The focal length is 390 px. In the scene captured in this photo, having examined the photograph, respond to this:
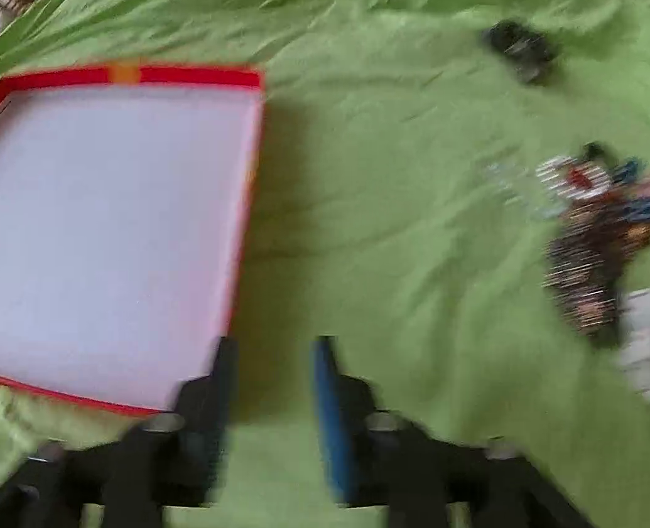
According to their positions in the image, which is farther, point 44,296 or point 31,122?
point 31,122

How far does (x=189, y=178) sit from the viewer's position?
0.772 feet

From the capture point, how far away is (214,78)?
0.29 meters

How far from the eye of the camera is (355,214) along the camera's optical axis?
23.8cm

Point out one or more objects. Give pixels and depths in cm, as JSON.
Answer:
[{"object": "green sheet", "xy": [406, 269], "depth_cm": 21.8}]

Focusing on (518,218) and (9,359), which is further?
(518,218)

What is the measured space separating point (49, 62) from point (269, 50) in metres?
0.28

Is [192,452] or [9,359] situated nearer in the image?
[192,452]

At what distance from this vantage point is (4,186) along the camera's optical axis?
0.21 meters

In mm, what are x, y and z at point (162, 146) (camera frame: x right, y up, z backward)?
(-115, 85, -250)

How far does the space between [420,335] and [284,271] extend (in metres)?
0.08

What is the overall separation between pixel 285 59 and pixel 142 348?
1.008ft

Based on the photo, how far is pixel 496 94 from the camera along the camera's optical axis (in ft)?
1.14

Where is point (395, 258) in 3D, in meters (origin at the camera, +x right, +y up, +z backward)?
(0.041, 0.003, -0.221)

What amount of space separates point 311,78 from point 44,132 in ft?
0.81

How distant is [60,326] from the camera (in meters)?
0.17

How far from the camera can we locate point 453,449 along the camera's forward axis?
3.02 inches

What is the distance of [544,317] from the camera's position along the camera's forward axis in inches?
8.28
